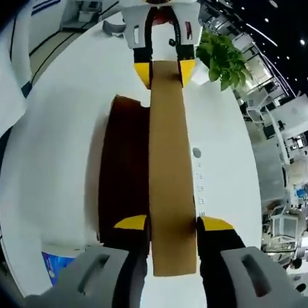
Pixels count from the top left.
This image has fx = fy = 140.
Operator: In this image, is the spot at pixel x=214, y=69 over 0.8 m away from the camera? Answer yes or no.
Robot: No.
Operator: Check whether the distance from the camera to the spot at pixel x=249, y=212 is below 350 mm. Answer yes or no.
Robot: No.
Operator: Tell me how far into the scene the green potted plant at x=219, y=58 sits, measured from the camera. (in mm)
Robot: 441
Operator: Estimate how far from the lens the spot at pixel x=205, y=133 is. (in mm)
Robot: 541
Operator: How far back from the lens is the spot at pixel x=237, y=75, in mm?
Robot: 457
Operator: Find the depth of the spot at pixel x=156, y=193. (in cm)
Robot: 11
